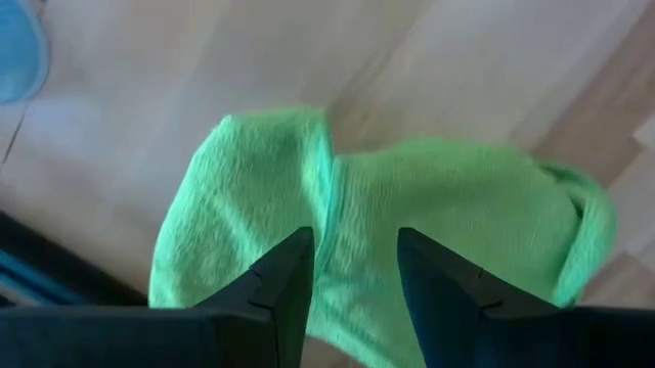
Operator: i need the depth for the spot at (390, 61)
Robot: approx. 14.5 centimetres
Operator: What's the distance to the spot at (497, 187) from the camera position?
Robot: approx. 12.6 centimetres
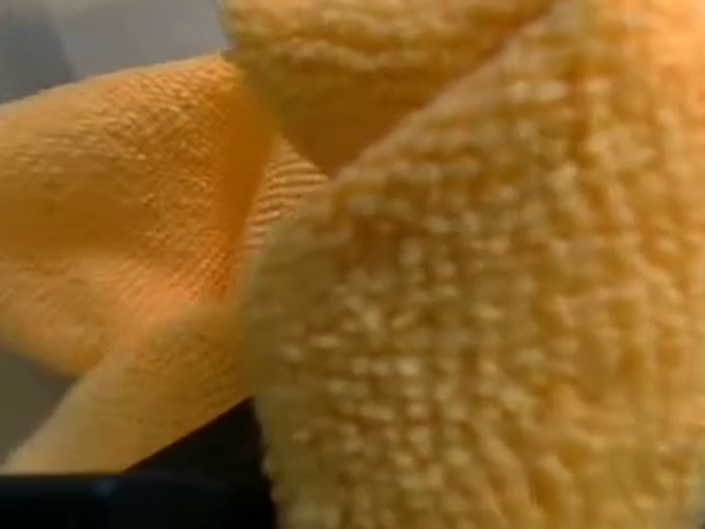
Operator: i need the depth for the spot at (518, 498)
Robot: approx. 5.7 centimetres
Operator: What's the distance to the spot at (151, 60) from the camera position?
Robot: approx. 15.2 centimetres
